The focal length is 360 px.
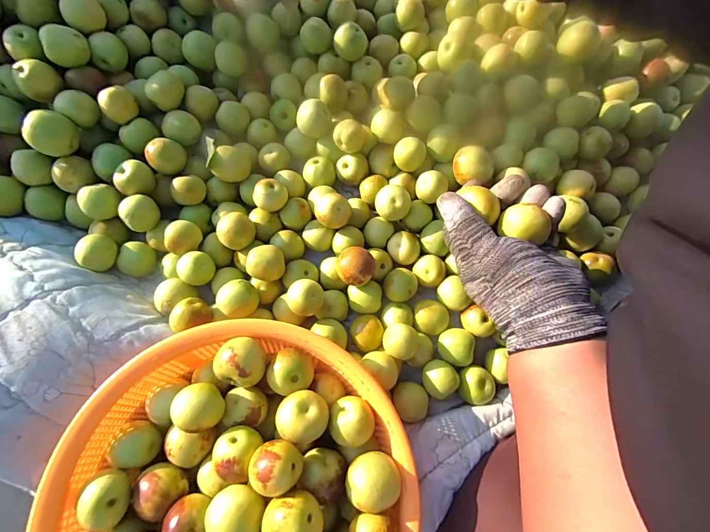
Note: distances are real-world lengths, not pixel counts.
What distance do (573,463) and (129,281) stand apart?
16.06 inches

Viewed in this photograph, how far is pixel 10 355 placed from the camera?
11.14 inches

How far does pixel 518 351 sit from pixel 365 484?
14.4cm

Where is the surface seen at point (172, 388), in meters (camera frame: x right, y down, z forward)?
(-0.153, 0.103, 0.300)

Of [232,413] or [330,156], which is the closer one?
[232,413]

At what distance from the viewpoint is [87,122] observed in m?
0.369

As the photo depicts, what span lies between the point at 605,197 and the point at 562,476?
12.84 inches

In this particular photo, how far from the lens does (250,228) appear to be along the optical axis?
0.361 metres

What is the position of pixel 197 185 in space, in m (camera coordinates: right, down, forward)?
(-0.166, -0.085, 0.375)

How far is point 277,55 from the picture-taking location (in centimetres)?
44.0

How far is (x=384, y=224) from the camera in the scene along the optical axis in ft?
1.265

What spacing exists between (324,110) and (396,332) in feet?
0.815

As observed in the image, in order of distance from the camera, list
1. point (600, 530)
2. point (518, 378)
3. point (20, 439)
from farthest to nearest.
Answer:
point (20, 439) → point (518, 378) → point (600, 530)

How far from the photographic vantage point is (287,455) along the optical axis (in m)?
0.251

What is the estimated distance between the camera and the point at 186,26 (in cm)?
42.8

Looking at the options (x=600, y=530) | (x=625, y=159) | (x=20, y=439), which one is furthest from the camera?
(x=625, y=159)

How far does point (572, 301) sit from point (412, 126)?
0.826 ft

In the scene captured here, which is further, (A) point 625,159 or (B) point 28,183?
(A) point 625,159

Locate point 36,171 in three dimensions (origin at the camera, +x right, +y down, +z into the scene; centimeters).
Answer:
(-32.2, -9.6, 36.0)

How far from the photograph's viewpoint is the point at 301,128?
0.390m

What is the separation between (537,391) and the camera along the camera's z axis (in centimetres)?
23.0

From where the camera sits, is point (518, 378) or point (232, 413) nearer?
point (518, 378)

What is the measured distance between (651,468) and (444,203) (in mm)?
197
